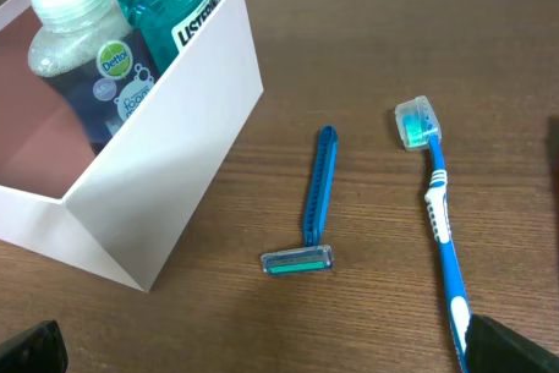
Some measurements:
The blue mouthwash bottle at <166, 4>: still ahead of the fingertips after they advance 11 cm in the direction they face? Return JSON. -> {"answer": true}
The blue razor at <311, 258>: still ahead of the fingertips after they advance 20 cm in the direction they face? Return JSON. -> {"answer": false}
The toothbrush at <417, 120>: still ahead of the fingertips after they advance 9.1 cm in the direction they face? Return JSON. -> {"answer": true}
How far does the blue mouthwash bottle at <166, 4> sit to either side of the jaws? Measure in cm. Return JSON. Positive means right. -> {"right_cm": -5.1}
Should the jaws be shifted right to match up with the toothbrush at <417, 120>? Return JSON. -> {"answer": true}
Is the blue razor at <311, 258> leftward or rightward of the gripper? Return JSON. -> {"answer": "right"}
